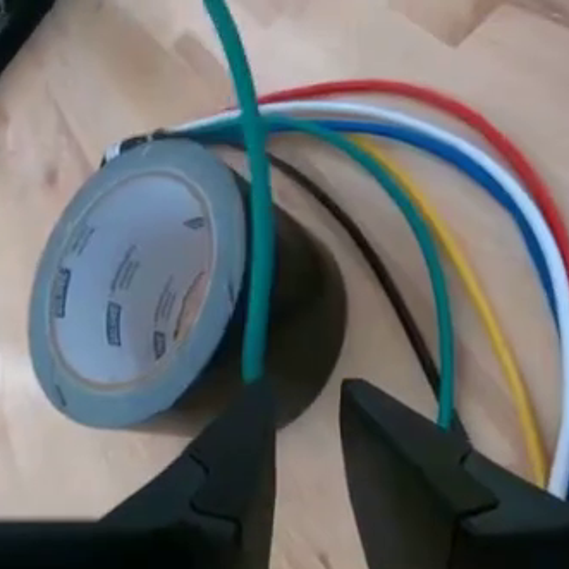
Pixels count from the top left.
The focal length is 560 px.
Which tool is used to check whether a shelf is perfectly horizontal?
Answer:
A spirit level
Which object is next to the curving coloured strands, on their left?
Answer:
A roll of tape is to the left of the strands.
Gripper aimed at the grey tape roll at (138,284), within 4 cm? Reply YES or NO.
Answer:
NO
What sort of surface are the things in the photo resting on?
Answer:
They are resting on a light-coloured wooden surface.
From this vantage point, how far off is the grey tape roll at (138,284)? Tell me briefly.
Answer:
It's 25.0 cm away.
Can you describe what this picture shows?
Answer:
A roll of grey tape and several coloured cables lie on pale wood, with the dark jaws of a gripper at the bottom of the view.
